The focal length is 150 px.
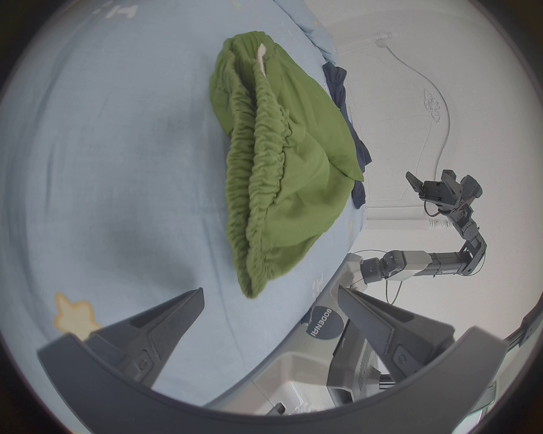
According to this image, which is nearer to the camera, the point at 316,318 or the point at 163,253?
the point at 163,253

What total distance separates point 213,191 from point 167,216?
4.0 centimetres

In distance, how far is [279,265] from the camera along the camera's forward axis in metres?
0.135

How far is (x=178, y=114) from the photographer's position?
3.25 inches

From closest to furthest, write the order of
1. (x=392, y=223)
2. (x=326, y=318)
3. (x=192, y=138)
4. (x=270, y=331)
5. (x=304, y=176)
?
(x=192, y=138), (x=304, y=176), (x=270, y=331), (x=326, y=318), (x=392, y=223)

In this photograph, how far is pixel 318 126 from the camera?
6.24 inches

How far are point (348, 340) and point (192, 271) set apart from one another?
0.814 ft

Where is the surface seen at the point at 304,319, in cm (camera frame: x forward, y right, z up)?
(22.1, 5.7, -17.8)

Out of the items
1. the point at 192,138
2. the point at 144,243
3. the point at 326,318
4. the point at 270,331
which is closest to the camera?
the point at 144,243

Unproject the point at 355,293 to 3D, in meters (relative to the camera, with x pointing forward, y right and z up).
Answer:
(0.076, 0.051, -0.047)

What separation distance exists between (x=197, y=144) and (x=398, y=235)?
1026mm

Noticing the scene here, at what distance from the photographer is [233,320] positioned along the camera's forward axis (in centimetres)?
11.4

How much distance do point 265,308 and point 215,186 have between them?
0.135 meters

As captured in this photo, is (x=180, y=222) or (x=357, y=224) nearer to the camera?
(x=180, y=222)

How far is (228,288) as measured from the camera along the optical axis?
114 mm

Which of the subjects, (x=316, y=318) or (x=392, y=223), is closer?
(x=316, y=318)

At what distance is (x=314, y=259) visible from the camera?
0.241m

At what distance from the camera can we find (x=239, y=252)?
0.325 feet

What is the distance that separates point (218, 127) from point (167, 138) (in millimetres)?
45

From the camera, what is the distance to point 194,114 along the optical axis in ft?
0.300

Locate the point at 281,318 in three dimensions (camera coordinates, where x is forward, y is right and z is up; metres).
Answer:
(0.169, 0.013, -0.133)

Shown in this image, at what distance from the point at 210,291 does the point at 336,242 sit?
32.6cm

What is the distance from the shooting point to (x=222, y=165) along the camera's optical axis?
0.114 metres
